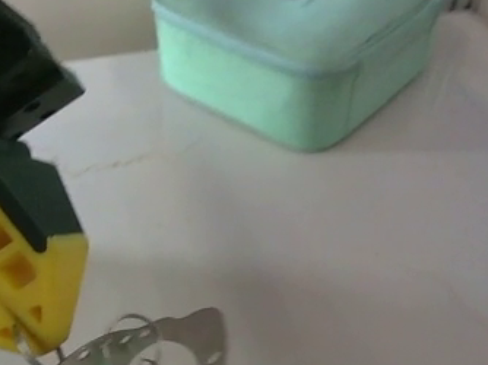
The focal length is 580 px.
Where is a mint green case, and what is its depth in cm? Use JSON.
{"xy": [294, 35], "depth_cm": 51.0}
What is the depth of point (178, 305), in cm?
41.5
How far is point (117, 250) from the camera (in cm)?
45.0
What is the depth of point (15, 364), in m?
0.379
